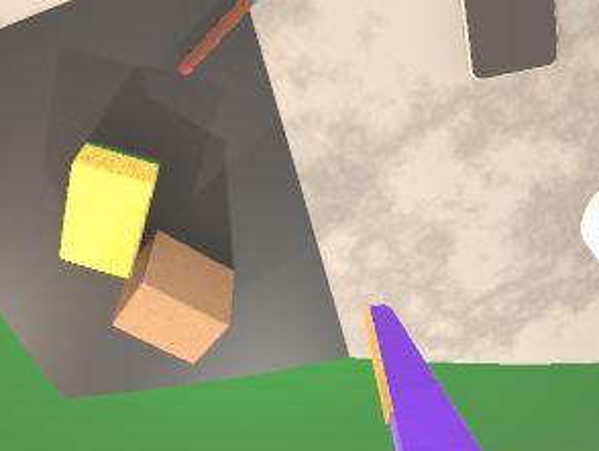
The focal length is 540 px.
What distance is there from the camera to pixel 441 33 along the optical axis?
36.4 centimetres

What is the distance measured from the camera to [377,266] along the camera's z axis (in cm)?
48.2

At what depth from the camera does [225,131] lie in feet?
1.316

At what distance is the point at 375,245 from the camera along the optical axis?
469 millimetres

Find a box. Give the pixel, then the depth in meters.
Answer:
(176, 298), 0.404 meters

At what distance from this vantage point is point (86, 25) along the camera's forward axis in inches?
13.68

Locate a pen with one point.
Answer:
(221, 29)

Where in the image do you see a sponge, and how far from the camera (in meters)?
[106,209], 0.390 meters

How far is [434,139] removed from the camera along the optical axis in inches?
16.27

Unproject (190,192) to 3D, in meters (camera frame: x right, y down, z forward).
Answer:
(-0.088, -0.026, 0.430)

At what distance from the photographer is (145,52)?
14.25 inches

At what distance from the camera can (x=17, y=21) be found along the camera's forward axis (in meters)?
0.341

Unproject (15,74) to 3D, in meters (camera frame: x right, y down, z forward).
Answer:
(-0.218, -0.111, 0.364)
